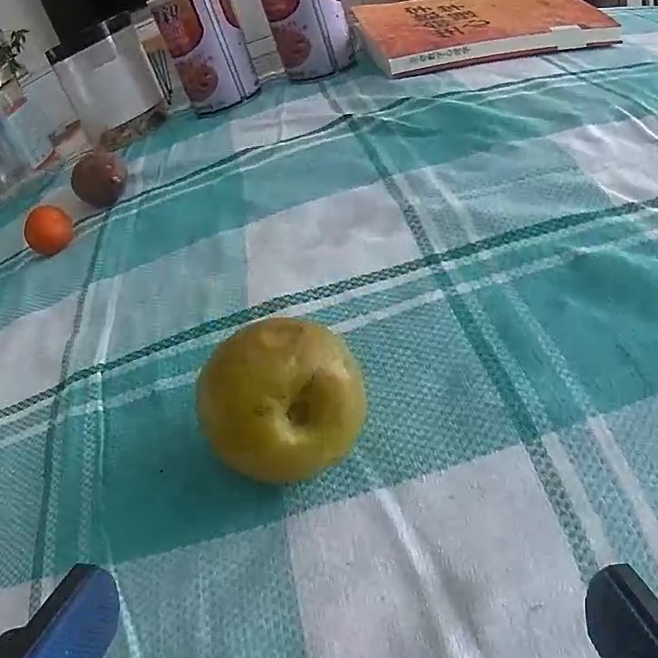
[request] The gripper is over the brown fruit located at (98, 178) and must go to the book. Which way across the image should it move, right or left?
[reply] Right
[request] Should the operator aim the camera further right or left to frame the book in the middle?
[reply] Right
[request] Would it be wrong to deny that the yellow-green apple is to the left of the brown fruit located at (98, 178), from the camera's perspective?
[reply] No
